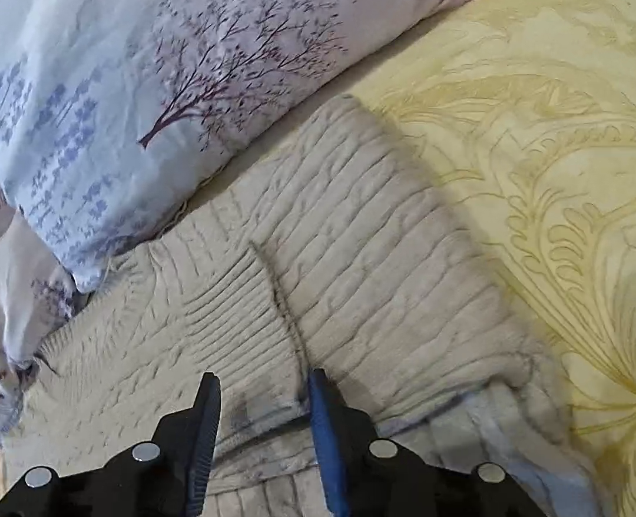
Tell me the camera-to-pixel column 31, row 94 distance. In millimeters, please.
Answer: 161
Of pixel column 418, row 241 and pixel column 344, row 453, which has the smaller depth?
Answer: pixel column 344, row 453
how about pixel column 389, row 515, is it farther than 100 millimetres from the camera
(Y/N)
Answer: N
